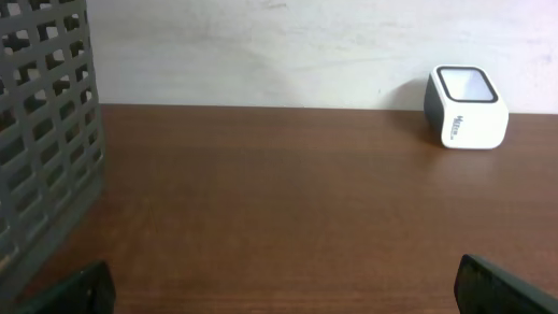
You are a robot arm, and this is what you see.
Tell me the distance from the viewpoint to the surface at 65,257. 32.1cm.
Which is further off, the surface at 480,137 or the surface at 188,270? The surface at 480,137.
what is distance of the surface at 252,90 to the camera 62.8cm.
